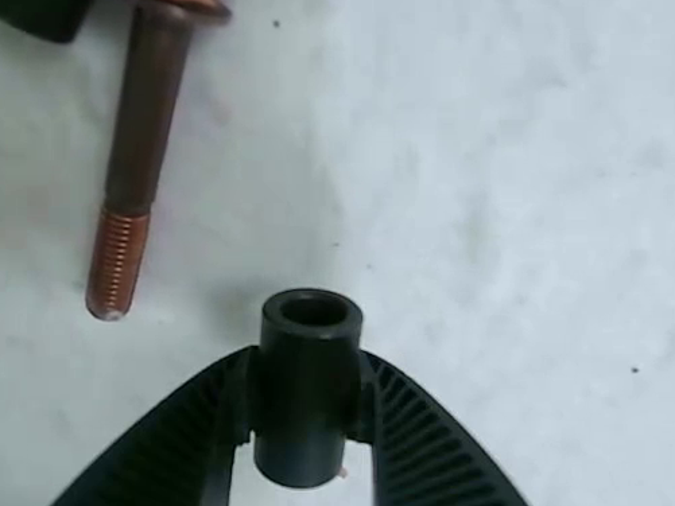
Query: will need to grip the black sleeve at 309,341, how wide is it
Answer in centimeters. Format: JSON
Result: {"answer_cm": 2.0}
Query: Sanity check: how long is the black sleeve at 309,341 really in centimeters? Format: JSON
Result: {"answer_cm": 4.2}
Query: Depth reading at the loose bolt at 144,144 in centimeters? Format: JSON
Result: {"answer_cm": 11.5}
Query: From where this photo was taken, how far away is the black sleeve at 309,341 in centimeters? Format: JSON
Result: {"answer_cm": 11.2}
